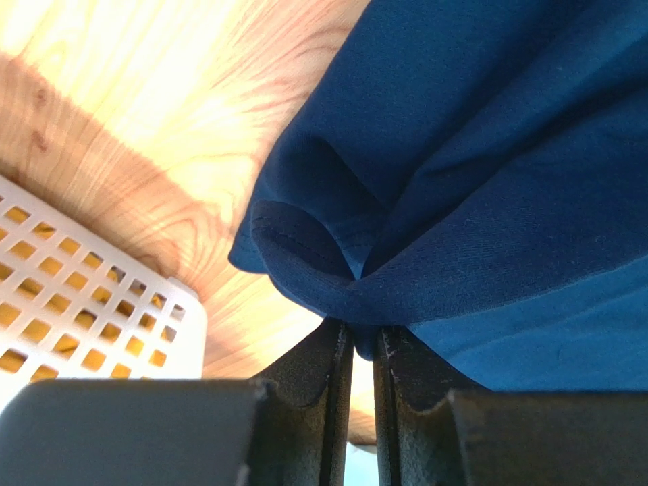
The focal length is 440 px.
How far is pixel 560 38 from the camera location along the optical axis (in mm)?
118

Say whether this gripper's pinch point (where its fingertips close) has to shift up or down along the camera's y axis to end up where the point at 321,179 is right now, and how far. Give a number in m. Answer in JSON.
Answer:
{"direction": "up", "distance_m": 0.044}

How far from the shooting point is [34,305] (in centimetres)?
17.0

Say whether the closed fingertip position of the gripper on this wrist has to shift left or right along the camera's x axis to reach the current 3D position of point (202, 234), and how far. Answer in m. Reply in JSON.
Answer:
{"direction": "left", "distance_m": 0.068}

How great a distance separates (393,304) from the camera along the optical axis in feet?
0.394

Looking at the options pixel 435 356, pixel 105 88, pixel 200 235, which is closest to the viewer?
pixel 435 356

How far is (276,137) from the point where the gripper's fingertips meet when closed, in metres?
0.069

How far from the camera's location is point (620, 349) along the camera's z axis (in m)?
0.205

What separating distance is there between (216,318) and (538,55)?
19.8 centimetres

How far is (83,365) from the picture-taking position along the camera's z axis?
171 millimetres

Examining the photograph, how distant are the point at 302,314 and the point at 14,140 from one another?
145 mm

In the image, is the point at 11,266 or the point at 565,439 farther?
the point at 11,266

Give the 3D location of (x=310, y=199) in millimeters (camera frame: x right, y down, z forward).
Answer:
(-4, -16, 162)

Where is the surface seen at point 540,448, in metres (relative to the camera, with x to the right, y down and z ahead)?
(0.015, 0.014, 0.029)

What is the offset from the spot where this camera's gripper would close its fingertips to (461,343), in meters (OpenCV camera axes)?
(0.058, 0.031, 0.072)

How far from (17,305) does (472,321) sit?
0.186 metres

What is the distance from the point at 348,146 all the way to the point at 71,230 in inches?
5.19

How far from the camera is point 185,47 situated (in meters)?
0.148

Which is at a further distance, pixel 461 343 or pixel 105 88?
pixel 461 343

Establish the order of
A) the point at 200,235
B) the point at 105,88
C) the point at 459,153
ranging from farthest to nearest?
the point at 200,235 → the point at 105,88 → the point at 459,153

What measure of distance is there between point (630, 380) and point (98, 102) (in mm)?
284

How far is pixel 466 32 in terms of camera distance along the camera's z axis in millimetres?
123

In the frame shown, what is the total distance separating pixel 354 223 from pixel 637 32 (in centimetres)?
10.3

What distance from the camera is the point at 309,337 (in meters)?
0.103

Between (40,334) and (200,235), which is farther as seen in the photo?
(200,235)

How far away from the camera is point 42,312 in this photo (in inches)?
6.73

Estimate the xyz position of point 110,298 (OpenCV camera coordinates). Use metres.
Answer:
(-0.091, 0.024, 0.196)
